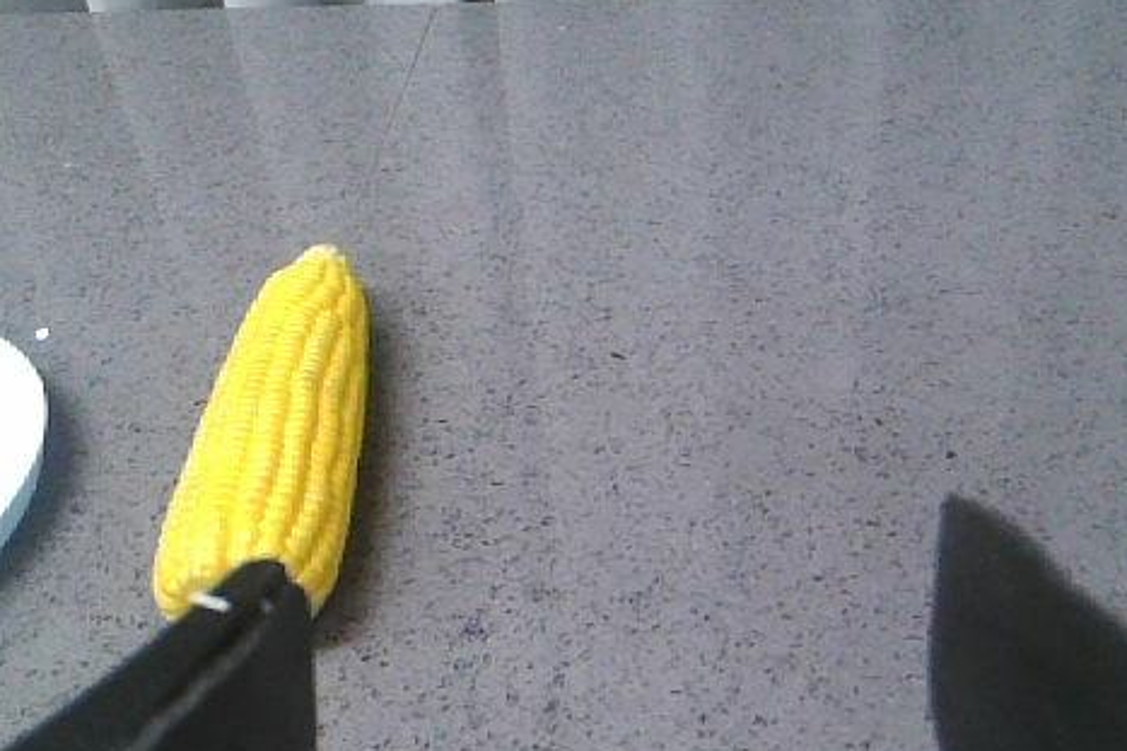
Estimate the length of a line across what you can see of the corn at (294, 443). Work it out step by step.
Physical size ≈ 4.9 cm
Edges: (200, 418), (356, 460)
Size in the image = √((356 - 200)² + (460 - 418)²) = 162 px
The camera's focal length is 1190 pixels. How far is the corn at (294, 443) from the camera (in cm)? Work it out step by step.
Depth = focal length · physical size / size in the image = 1190 · 4.9 / 162 = 36.0 cm
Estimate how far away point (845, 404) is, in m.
0.422
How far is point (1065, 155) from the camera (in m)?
0.556
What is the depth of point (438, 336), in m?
0.466
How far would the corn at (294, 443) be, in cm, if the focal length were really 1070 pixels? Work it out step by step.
Depth = focal length · physical size / size in the image = 1070 · 4.9 / 162 = 32.4 cm
